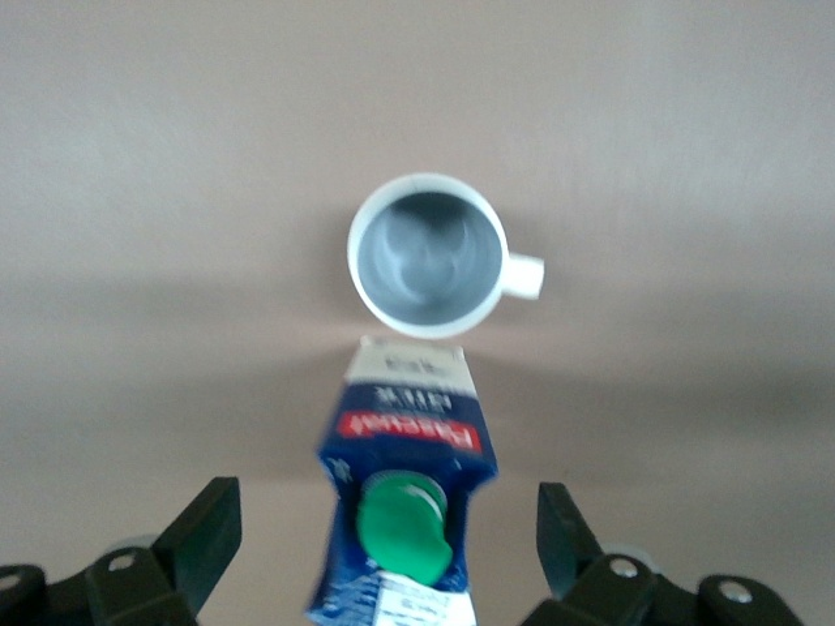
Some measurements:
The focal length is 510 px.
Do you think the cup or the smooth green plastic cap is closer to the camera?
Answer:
smooth green plastic cap
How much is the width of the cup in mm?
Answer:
83
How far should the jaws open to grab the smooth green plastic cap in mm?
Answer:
31
